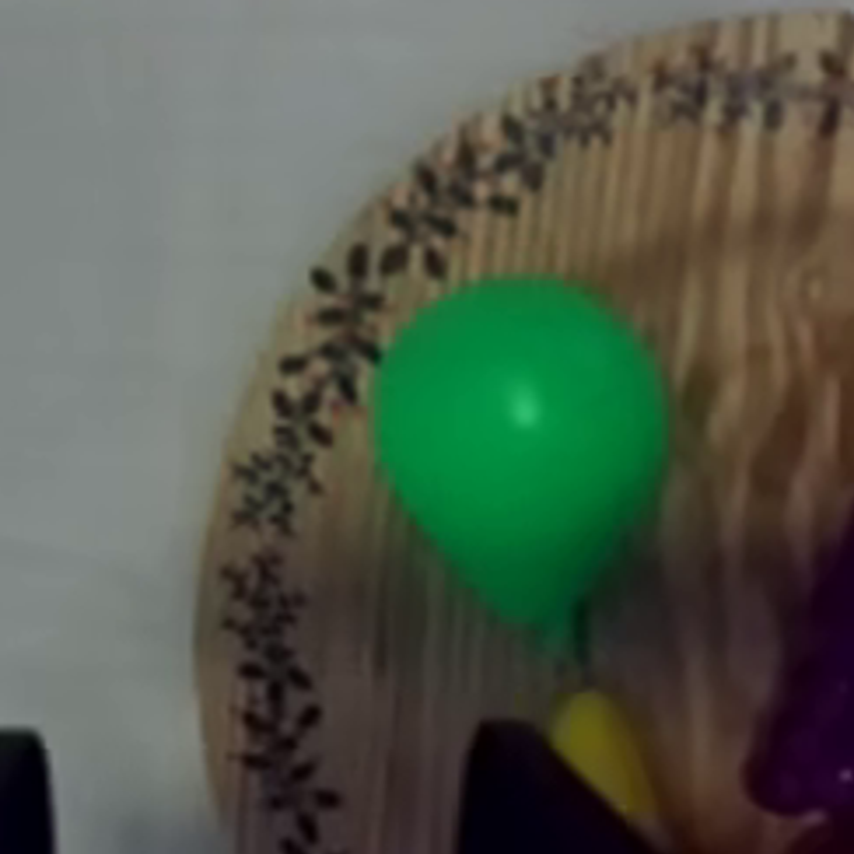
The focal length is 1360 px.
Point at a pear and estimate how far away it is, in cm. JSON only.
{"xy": [526, 442], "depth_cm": 30.5}
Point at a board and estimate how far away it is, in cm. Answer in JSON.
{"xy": [771, 236], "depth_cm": 33.3}
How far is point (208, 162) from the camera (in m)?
0.395
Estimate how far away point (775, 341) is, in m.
0.336
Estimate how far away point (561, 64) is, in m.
0.353
